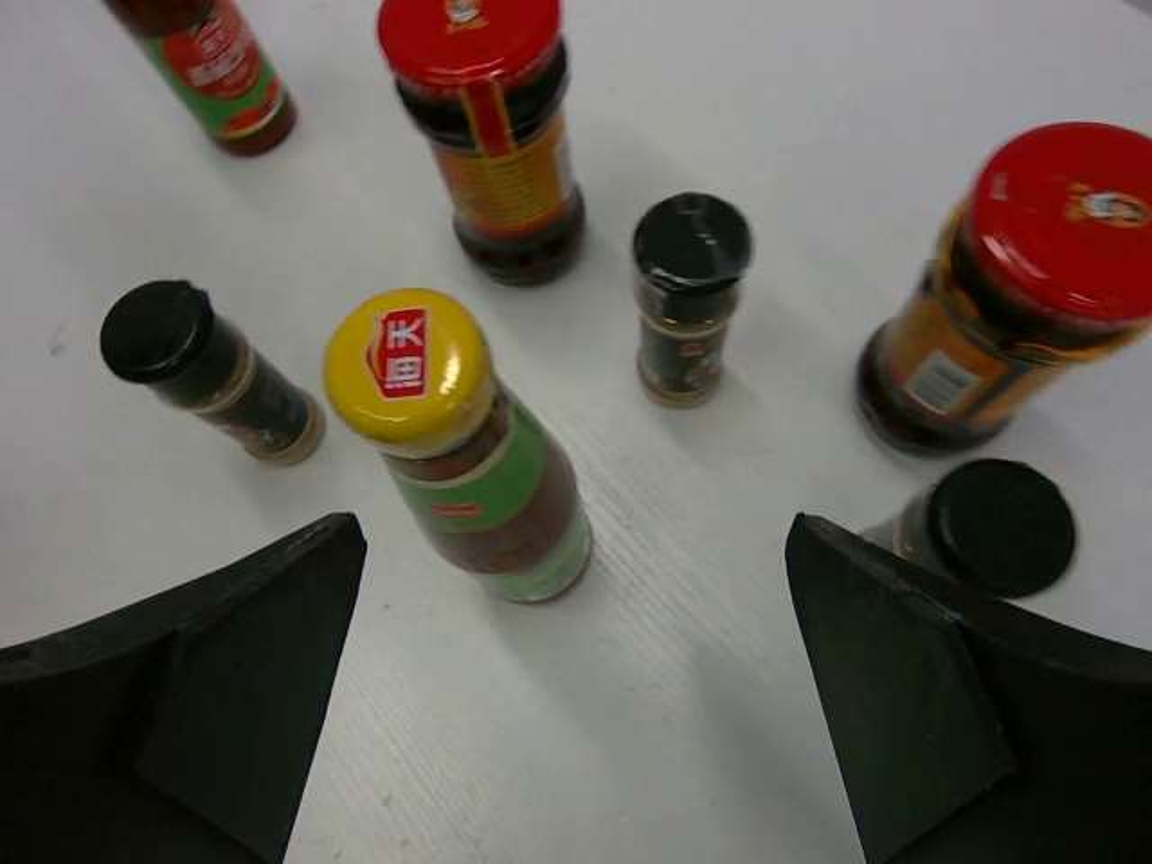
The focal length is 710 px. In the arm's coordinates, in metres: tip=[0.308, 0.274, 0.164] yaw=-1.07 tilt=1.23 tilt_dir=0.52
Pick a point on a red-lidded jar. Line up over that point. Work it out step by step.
Red-lidded jar: pixel (1034, 288)
Where the gripper would land: (601, 618)
Gap right in the image ~ 0.126 m
Gap up in the image ~ 0.071 m
Image right, in the arm's axes = (cos(yaw), sin(yaw)) = (cos(-1.07), sin(-1.07)) = (0.480, -0.877)
Image up, in the arm's axes = (-sin(yaw), cos(yaw)) = (0.877, 0.480)
Move = gap right * image right + gap up * image up = 0.126 * (0.480, -0.877) + 0.071 * (0.877, 0.480) = (0.123, -0.076) m
Target = tip + move = (0.308, 0.274) + (0.123, -0.076) = (0.431, 0.198) m
Length of the move = sqrt(0.123**2 + (-0.076)**2) = 0.145 m
Lined up before the move (within 0.02 m)? 0.145 >= 0.02, so no
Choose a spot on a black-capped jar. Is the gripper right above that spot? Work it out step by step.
Black-capped jar: pixel (693, 238)
Where the gripper would land: (601, 618)
Gap right in the image ~ 0.038 m
Gap up in the image ~ 0.110 m
Image right, in the arm's axes = (cos(yaw), sin(yaw)) = (cos(-1.07), sin(-1.07)) = (0.480, -0.877)
Image up, in the arm's axes = (-sin(yaw), cos(yaw)) = (0.877, 0.480)
Move = gap right * image right + gap up * image up = 0.038 * (0.480, -0.877) + 0.110 * (0.877, 0.480) = (0.115, 0.019) m
Target = tip + move = (0.308, 0.274) + (0.115, 0.019) = (0.423, 0.293) m
Length of the move = sqrt(0.115**2 + 0.019**2) = 0.117 m
Lined up (within 0.02 m)? 0.117 >= 0.02, so no
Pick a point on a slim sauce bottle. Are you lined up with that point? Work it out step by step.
Slim sauce bottle: pixel (202, 45)
Where the gripper would land: (601, 618)
Gap right in the image ~ -0.184 m
Gap up in the image ~ 0.260 m
Image right, in the arm's axes = (cos(yaw), sin(yaw)) = (cos(-1.07), sin(-1.07)) = (0.480, -0.877)
Image up, in the arm's axes = (-sin(yaw), cos(yaw)) = (0.877, 0.480)
Move = gap right * image right + gap up * image up = -0.184 * (0.480, -0.877) + 0.260 * (0.877, 0.480) = (0.140, 0.286) m
Target = tip + move = (0.308, 0.274) + (0.140, 0.286) = (0.448, 0.560) m
Length of the move = sqrt(0.140**2 + 0.286**2) = 0.318 m
Lined up (within 0.02 m)? 0.318 >= 0.02, so no
